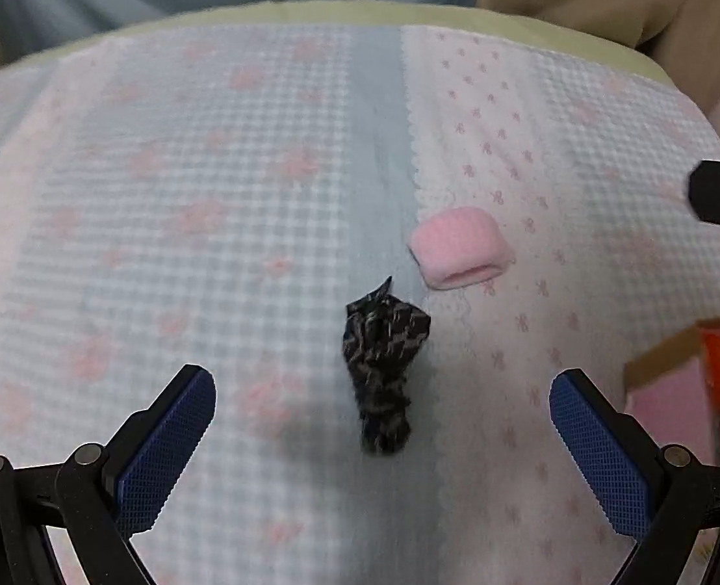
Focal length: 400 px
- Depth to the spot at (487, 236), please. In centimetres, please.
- 30 centimeters.
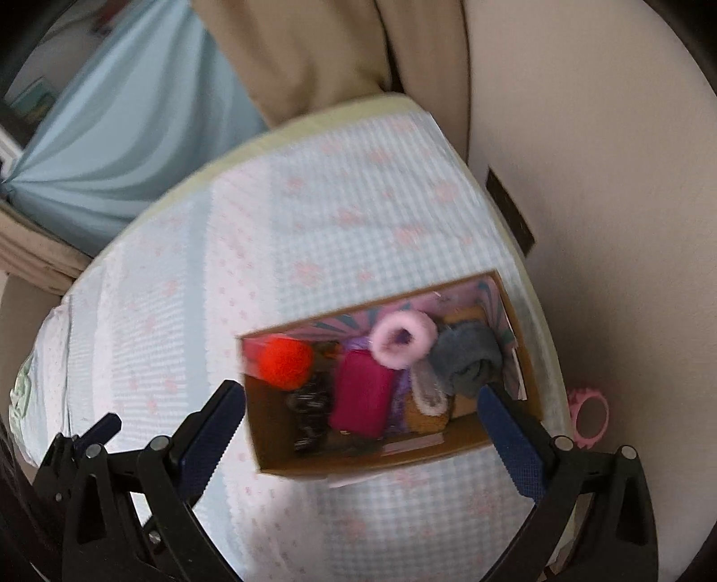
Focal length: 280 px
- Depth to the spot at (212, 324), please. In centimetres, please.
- 45 centimeters.
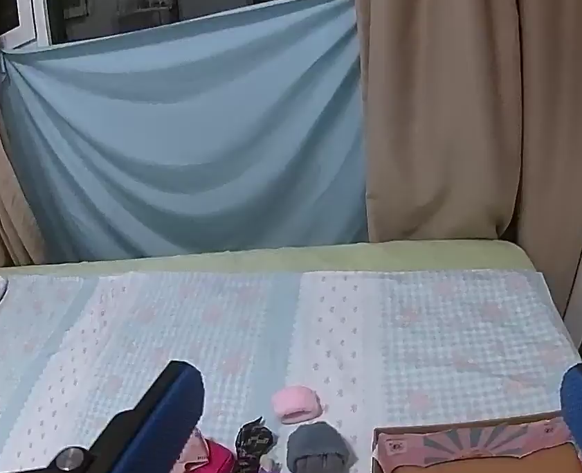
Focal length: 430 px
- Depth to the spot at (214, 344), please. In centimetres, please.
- 82 centimeters.
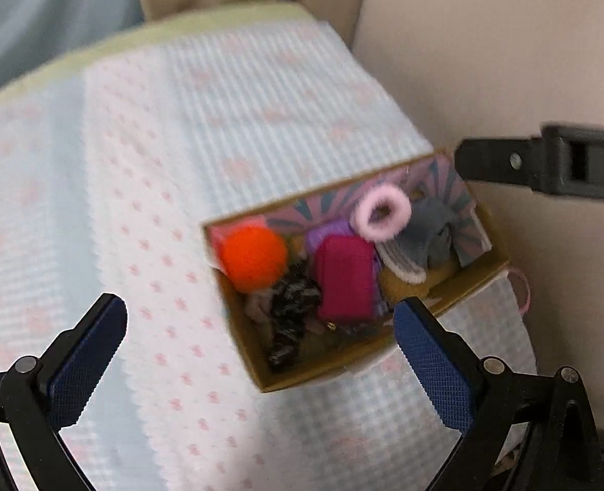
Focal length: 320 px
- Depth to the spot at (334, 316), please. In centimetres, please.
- 26 centimeters.
